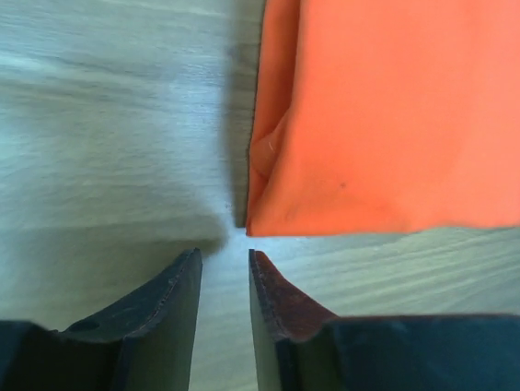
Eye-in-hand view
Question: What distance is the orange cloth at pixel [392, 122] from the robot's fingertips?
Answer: 9.3 cm

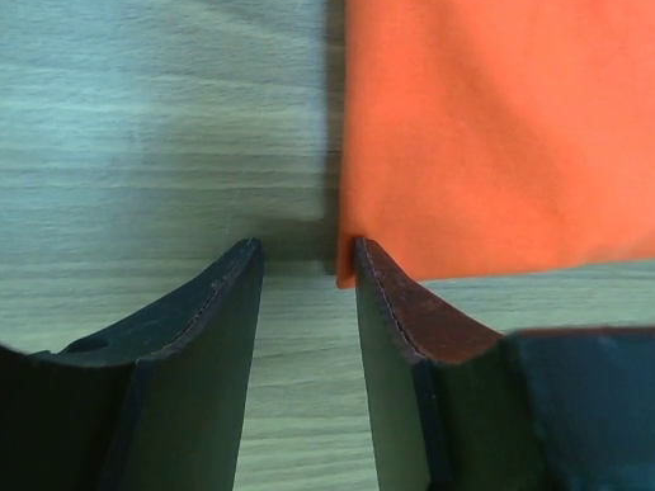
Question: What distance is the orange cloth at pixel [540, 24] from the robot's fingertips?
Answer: 8.8 cm

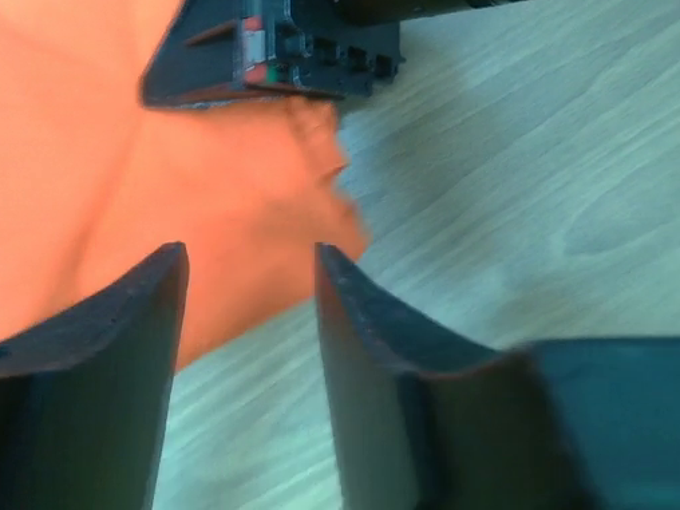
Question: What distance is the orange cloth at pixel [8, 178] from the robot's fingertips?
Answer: 12.7 cm

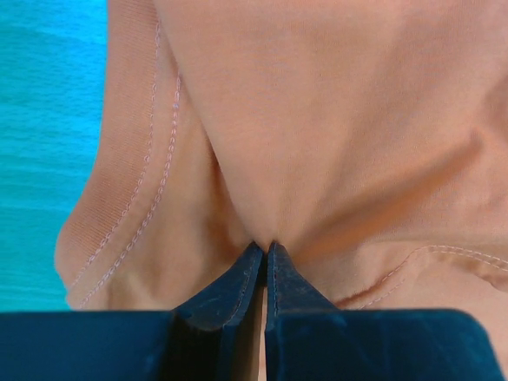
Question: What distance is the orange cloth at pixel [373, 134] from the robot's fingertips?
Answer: 6.6 cm

